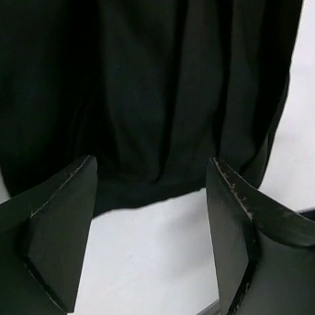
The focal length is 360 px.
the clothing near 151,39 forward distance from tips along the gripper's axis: 82 mm
